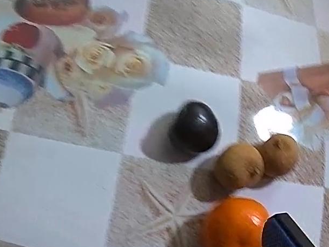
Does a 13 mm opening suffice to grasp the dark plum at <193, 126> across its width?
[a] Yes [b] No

b

